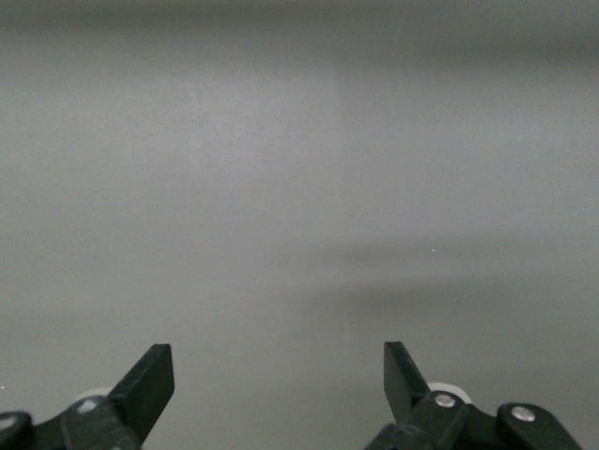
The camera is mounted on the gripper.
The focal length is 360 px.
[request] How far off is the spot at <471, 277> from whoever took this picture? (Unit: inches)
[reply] 22.1 in.
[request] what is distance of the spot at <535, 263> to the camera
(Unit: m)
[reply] 0.558 m.
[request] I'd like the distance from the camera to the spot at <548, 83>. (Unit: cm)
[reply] 51.5 cm.
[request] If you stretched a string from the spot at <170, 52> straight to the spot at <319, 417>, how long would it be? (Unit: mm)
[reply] 609 mm.
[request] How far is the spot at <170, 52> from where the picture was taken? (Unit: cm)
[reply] 50.8 cm.
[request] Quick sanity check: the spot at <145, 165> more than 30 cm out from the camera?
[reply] Yes.
